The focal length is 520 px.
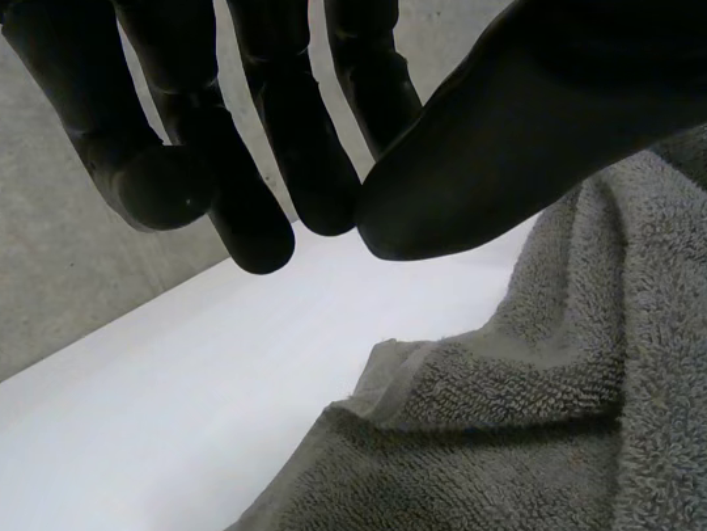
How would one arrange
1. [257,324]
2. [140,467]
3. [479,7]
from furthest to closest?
[479,7] → [257,324] → [140,467]

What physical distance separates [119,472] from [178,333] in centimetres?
20.9

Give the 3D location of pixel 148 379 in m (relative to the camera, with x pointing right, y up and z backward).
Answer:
(-0.179, -0.099, -0.439)

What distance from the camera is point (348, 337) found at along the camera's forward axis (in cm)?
39.5

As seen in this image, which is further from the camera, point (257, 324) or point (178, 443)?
point (257, 324)

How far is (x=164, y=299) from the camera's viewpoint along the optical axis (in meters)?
0.66

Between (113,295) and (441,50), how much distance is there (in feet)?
2.29

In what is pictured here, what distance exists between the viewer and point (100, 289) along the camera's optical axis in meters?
0.65

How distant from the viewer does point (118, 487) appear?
0.31 meters

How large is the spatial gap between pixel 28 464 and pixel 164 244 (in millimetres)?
364

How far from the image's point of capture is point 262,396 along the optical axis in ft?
1.16

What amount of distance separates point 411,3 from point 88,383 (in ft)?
2.56

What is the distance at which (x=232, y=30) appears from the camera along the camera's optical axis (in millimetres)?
712

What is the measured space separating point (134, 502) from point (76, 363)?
1.048ft

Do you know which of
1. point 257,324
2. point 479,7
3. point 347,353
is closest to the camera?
point 347,353

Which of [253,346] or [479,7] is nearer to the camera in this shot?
[253,346]

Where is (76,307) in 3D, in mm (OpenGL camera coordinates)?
(-350, -53, -635)

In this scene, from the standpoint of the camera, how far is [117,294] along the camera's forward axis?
66.1cm

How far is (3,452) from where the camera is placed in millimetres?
409

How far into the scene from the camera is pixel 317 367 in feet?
1.20

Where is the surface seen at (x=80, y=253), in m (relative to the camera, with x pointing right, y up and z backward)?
(-0.343, 0.015, -0.633)

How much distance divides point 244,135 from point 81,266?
0.28m

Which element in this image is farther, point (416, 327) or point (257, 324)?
point (257, 324)
